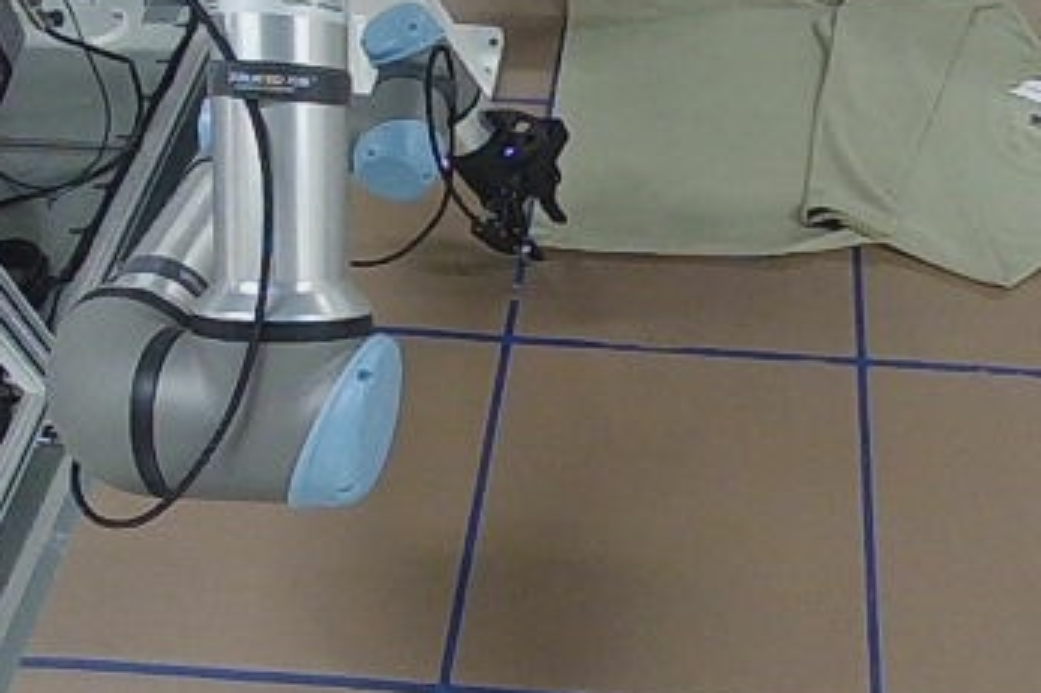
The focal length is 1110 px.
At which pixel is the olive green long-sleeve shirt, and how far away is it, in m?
(934, 124), 1.453 m
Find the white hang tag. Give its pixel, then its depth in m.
(1033, 88), 1.488 m
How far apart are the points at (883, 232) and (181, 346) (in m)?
0.853
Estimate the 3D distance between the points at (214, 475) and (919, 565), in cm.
67.6
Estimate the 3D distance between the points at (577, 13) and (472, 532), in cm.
81.3
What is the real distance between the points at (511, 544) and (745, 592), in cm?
23.8
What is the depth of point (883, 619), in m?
1.059
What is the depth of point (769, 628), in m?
1.059
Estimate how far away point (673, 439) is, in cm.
117.7
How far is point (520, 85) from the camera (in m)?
1.498
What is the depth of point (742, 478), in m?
1.151
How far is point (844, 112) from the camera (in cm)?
145.6
